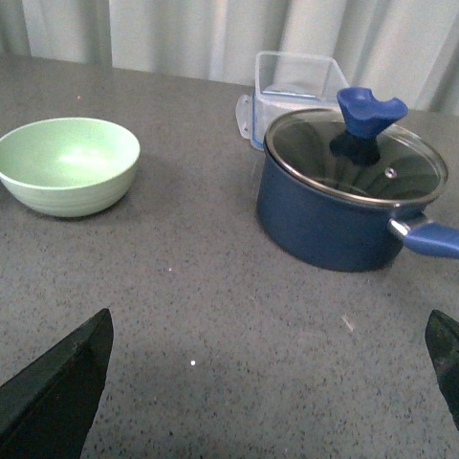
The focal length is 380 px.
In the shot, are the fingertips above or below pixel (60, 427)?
Above
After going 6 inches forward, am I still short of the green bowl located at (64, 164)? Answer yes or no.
Yes
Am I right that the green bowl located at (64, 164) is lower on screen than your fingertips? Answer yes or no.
No
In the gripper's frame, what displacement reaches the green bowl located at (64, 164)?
19 centimeters to the left; 7 centimeters down; 32 centimeters forward
